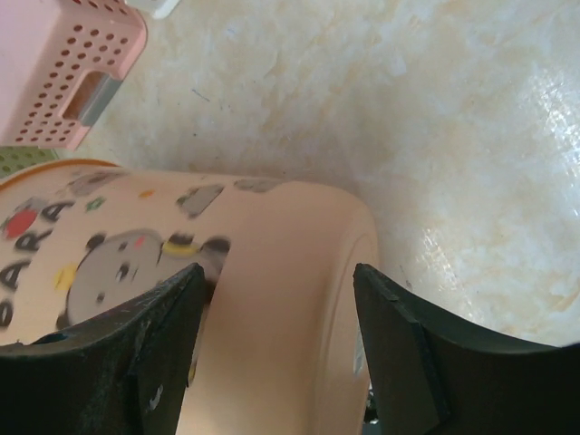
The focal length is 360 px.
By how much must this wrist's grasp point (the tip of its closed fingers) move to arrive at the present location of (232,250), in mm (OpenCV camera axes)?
(-21, -7, 4)

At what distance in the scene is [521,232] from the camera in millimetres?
253

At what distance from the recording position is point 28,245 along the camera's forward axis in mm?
182

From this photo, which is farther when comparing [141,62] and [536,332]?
[141,62]

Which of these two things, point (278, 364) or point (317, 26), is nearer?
point (278, 364)

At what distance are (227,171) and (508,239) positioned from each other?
251 millimetres

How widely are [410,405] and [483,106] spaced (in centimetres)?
22.7

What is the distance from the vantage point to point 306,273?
145 mm

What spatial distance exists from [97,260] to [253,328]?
84 mm

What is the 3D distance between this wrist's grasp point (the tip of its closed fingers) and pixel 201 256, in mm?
35

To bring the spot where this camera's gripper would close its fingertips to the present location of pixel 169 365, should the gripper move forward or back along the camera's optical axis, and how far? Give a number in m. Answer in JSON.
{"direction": "back", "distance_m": 0.048}

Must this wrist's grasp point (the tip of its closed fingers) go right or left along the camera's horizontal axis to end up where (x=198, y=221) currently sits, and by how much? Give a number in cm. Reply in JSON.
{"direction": "left", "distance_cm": 3.9}

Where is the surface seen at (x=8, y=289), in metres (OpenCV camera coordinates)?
(-0.136, 0.033, 0.170)

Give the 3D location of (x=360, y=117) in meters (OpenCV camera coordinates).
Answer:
(0.056, -0.082, 0.283)

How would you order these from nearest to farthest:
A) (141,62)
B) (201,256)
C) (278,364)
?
(278,364) → (201,256) → (141,62)

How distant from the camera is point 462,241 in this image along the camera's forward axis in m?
0.272

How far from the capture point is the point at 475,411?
6.0 cm

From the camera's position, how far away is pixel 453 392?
6.4cm

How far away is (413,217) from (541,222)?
3.38 inches

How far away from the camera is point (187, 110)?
356 millimetres

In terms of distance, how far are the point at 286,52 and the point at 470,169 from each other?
6.84 inches

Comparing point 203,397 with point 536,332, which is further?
point 536,332

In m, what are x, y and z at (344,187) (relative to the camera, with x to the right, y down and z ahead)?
(0.047, -0.028, 0.304)

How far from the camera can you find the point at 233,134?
1.114ft

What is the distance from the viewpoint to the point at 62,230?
7.17 inches

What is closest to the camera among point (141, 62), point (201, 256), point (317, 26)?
point (201, 256)

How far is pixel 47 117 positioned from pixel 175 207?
31.1 centimetres
